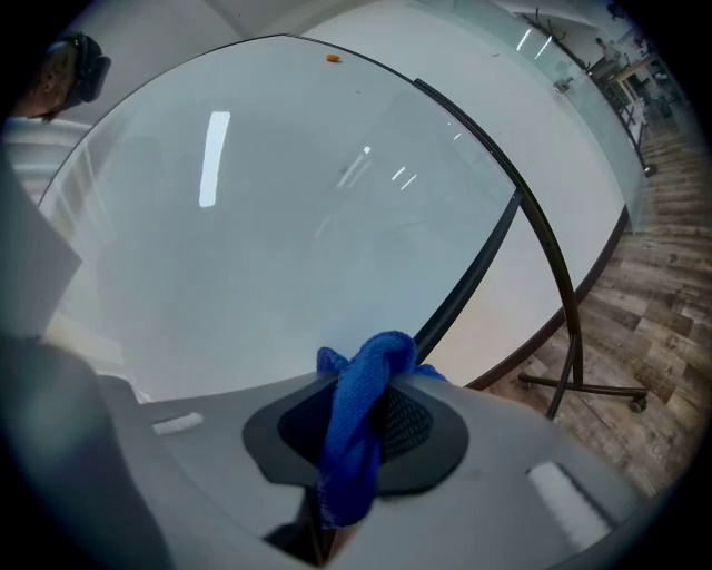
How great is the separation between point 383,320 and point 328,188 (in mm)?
130

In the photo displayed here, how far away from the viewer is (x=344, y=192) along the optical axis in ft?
0.48

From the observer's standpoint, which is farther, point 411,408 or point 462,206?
point 462,206

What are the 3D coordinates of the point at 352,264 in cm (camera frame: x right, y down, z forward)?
(-0.1, -1.6, 13.6)

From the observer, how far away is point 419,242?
5.83 inches

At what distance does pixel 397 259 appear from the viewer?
0.465 feet

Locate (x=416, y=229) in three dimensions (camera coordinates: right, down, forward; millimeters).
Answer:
(60, -52, 150)

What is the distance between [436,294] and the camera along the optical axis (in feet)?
0.46

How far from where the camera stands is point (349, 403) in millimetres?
74

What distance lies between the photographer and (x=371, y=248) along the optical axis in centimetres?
14.1

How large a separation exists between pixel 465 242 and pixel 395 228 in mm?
82

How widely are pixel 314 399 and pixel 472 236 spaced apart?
0.21 m

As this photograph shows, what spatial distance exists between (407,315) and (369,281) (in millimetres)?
42

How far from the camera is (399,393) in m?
0.07

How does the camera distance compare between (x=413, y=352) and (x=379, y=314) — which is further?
(x=379, y=314)

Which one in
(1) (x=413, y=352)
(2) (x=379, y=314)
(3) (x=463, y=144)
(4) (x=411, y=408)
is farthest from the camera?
(3) (x=463, y=144)

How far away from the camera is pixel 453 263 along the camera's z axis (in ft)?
0.49
